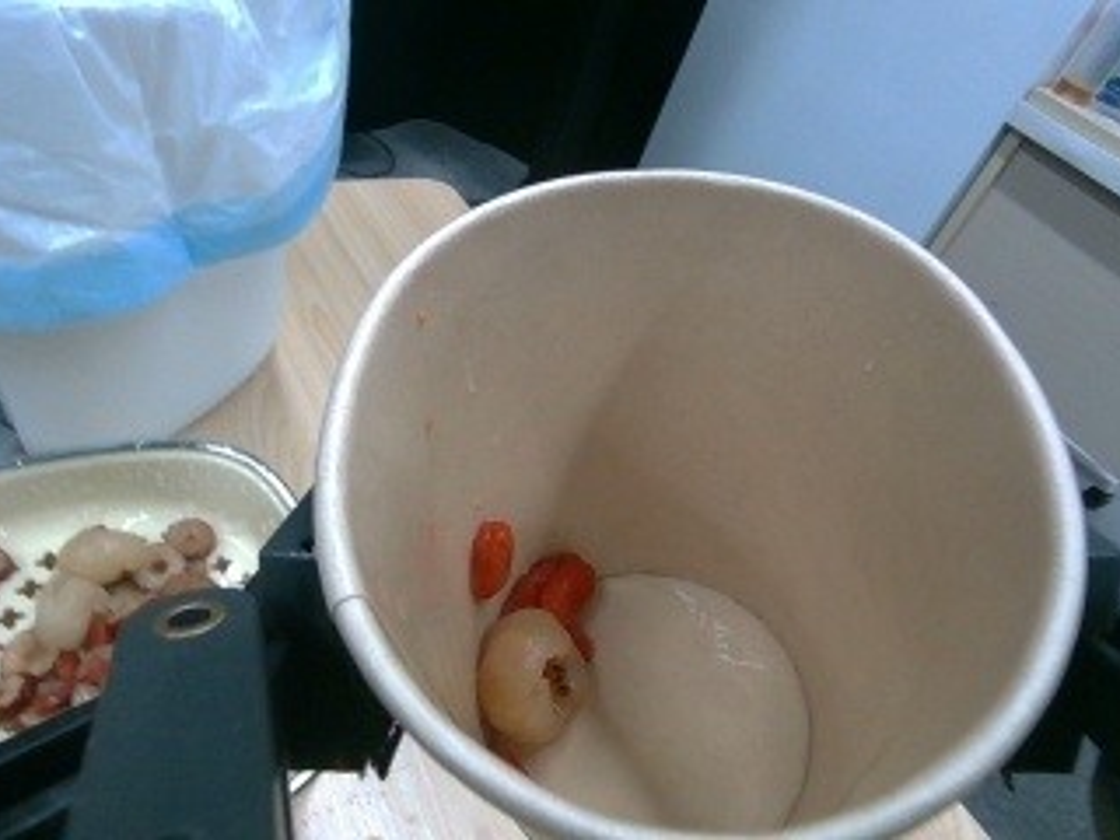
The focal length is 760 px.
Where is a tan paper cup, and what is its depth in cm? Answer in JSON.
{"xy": [677, 372], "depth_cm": 13.1}
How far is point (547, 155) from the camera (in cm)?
165.6
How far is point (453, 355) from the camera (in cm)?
9.5
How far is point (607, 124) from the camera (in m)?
1.594
